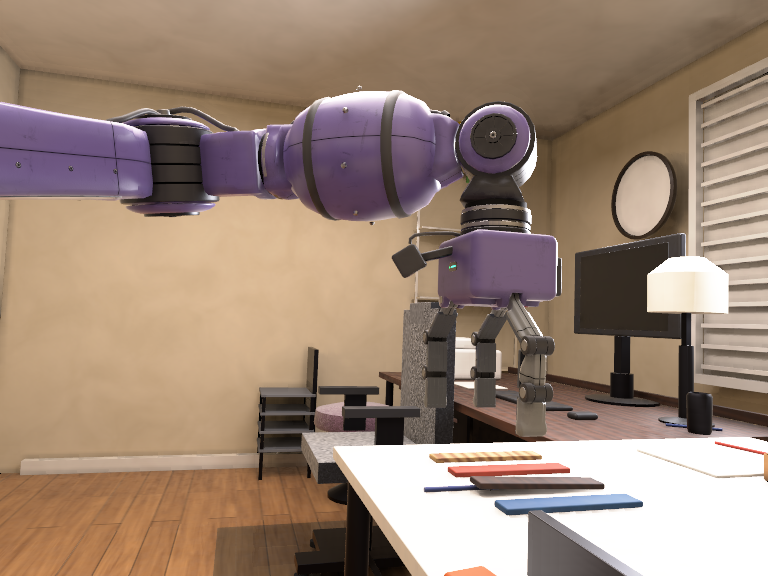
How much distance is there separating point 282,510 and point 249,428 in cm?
100.7

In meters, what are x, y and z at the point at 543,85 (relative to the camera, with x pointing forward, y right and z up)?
(3.628, 1.059, 1.345)

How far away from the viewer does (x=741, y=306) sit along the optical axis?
270.2 cm

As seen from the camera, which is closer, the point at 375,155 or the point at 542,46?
the point at 375,155

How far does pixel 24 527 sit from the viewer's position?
2.666 m

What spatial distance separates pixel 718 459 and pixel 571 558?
1.018m

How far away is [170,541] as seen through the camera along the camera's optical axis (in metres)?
2.565

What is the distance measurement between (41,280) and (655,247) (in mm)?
3676

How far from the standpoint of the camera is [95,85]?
3.777m

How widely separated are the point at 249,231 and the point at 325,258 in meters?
0.590

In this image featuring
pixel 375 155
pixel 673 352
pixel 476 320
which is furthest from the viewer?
pixel 476 320

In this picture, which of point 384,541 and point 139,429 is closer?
point 384,541

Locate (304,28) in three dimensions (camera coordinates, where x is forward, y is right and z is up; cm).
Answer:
(302.5, -44.0, 143.7)

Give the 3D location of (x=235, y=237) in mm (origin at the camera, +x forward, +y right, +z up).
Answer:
(3969, -1079, 367)

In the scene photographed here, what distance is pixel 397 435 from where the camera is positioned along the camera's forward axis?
6.936ft

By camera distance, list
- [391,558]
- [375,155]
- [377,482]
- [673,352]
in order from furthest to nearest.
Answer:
1. [673,352]
2. [391,558]
3. [377,482]
4. [375,155]

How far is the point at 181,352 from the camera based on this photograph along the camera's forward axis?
12.582ft

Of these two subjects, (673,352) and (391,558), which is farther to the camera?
(673,352)

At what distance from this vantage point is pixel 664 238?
228.8 cm

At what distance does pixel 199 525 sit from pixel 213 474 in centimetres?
92.2

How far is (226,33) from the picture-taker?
3110mm

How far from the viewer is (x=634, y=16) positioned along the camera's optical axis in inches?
109.94

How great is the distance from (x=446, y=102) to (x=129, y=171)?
12.347 feet
